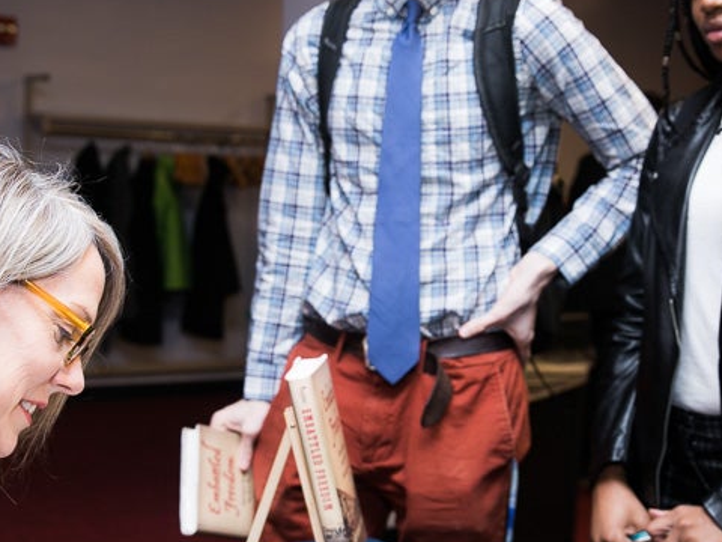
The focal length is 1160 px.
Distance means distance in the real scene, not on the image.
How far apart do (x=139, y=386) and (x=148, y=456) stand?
5.80ft

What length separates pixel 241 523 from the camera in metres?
1.81

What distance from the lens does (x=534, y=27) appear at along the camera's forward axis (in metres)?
2.06

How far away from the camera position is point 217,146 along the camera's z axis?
7810 millimetres

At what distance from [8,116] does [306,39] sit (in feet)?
17.3

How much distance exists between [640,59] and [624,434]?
8092 millimetres

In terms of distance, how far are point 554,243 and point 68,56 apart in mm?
5706

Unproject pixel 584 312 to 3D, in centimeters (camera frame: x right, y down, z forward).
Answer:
(106, 20, 556)

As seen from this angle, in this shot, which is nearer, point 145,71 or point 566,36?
point 566,36

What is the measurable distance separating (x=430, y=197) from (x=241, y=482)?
59 cm

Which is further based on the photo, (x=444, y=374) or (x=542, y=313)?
(x=542, y=313)

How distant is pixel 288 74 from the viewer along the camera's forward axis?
220 cm

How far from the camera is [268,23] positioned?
799 cm

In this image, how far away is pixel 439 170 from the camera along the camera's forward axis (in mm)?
2040

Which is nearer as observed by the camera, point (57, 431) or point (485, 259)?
point (485, 259)

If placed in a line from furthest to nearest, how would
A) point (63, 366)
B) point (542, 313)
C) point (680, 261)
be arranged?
1. point (542, 313)
2. point (680, 261)
3. point (63, 366)

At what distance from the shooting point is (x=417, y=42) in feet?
6.86

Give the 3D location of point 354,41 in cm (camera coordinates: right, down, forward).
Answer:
(-1, -42, 215)

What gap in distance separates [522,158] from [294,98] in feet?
1.46

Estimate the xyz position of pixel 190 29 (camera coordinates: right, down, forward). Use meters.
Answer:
(-1.12, -1.58, 7.63)

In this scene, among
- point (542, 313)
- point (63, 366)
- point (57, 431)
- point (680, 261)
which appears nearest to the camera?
point (63, 366)

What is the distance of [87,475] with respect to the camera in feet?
17.8

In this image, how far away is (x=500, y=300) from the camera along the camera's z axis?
6.61ft
